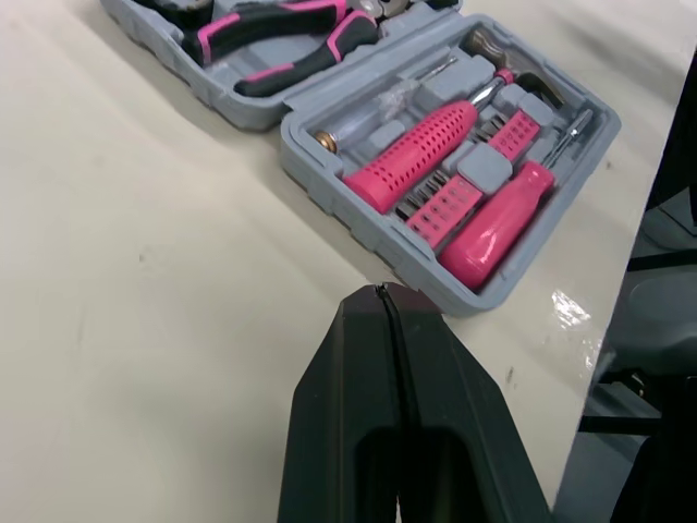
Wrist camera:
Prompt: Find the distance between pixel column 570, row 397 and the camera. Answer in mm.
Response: 171 millimeters.

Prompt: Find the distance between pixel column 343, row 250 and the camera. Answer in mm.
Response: 178 millimeters.

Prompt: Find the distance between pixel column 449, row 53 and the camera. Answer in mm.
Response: 258 millimeters.

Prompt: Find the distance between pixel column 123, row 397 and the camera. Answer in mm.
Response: 132 millimeters.

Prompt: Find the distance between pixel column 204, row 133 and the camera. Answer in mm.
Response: 192 millimeters.

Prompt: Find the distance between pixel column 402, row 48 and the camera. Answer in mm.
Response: 239 millimeters.

